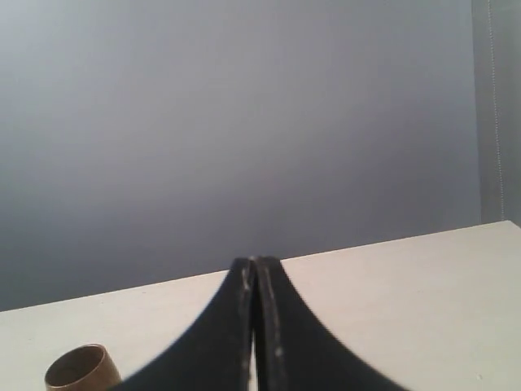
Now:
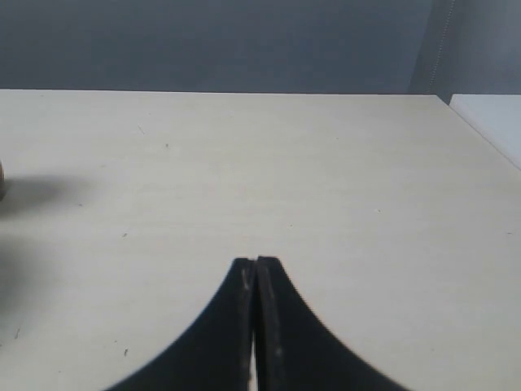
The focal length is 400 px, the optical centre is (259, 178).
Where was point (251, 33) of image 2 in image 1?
[311, 192]
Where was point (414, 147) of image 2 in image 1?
[500, 289]
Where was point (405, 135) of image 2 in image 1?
[487, 276]
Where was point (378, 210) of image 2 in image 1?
[478, 375]
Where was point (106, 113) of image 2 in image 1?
[198, 301]
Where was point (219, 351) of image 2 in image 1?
on the gripper
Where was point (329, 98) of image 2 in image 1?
[398, 245]
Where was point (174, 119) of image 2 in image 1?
hidden
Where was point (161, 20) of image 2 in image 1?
[233, 200]
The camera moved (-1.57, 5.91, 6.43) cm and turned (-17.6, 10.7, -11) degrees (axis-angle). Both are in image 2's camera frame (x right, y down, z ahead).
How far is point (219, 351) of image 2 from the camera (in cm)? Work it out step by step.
Match in image 1: it moves with the camera, so can't triangulate
Depth by eye ≈ 7.0 cm
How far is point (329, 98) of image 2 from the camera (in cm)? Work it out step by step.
Match in image 1: (398, 245)
Lens distortion: small
Without the rotation = (398, 245) rotated by (17.6, -10.7, 11) degrees = (315, 138)
Disparity in y = 138 - 98 = 40 px
Pixels from centre = 138 - 178 = -40 px
Depth = (focal length × move down - pixels from centre × move ahead) / disparity = (400 × 5.91 - (-40) × 6.43) / 40 = (2364 - (-257.2)) / 40 = 2621.2 / 40 = 65.5 cm
